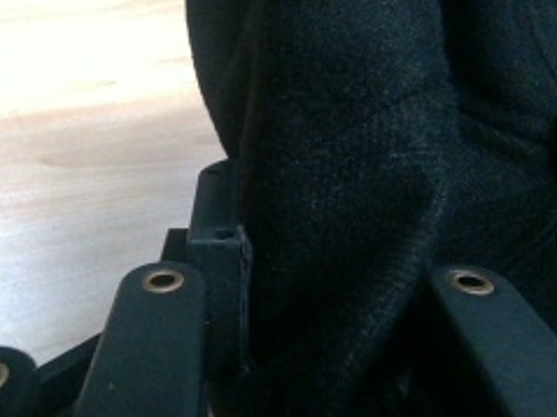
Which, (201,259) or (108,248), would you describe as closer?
(201,259)

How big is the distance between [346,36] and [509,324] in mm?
46

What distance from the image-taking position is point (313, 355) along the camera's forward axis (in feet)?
0.244

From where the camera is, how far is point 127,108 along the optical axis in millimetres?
301

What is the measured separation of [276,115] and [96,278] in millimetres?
191

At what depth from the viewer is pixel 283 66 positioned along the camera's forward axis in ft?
0.257

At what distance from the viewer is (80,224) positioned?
25.1 cm

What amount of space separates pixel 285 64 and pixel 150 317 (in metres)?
0.043

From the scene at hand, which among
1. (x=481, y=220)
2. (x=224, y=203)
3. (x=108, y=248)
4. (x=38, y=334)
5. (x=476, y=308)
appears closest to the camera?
(x=476, y=308)

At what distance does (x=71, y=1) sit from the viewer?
1.074 ft

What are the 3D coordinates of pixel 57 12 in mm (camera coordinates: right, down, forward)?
(-146, -129, 317)

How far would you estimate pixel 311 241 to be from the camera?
3.10 inches

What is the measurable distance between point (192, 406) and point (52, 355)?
19.3 cm

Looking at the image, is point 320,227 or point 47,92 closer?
point 320,227

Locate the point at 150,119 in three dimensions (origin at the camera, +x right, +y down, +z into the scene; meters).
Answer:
(-0.079, -0.054, 0.303)

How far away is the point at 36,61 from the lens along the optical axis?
0.290 metres

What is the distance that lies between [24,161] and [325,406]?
9.30 inches

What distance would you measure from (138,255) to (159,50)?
0.155 m

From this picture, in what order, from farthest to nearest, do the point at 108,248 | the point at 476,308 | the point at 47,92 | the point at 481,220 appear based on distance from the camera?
the point at 47,92, the point at 108,248, the point at 481,220, the point at 476,308

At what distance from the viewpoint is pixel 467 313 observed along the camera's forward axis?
2.75 inches

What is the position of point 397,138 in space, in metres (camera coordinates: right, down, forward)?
(0.018, -0.010, 0.077)

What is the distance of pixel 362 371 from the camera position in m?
0.073

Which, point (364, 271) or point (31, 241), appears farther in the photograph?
point (31, 241)
